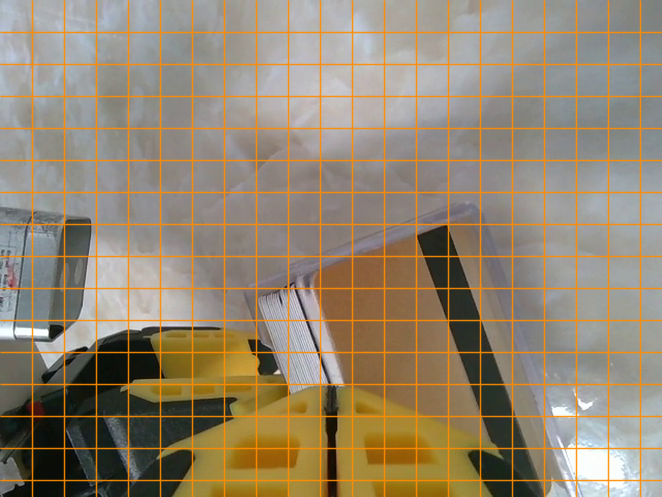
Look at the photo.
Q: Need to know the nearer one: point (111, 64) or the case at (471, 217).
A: The case at (471, 217), by the look of it.
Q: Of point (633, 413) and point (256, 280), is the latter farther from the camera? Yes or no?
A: yes
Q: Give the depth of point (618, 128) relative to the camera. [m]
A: The depth is 0.121 meters.
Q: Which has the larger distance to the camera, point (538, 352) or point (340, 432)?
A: Probably point (538, 352).
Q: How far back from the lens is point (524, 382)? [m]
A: Somewhere near 0.148 meters.
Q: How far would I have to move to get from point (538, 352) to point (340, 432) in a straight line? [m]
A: Looks like 0.107 meters.
